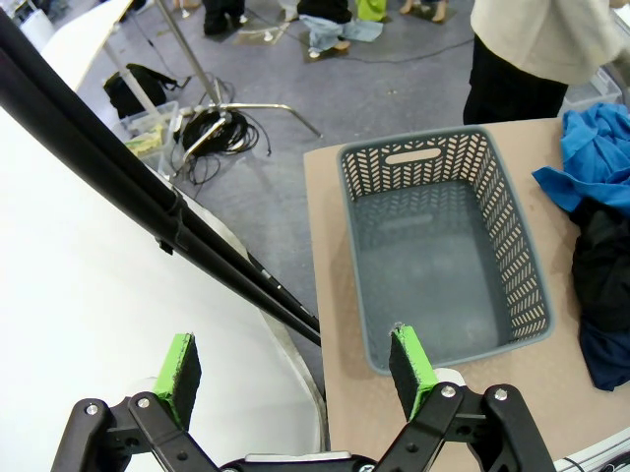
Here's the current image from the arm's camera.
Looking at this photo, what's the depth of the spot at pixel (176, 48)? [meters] Approximately 2.44 meters.
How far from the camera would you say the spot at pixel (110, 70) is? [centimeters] 255 centimeters or so.
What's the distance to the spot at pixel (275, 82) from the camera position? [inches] About 79 inches.
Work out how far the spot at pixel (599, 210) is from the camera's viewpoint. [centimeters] Approximately 42 centimeters.
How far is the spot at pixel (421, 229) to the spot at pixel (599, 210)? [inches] Around 12 inches, point to point.
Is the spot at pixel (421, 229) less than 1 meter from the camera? Yes
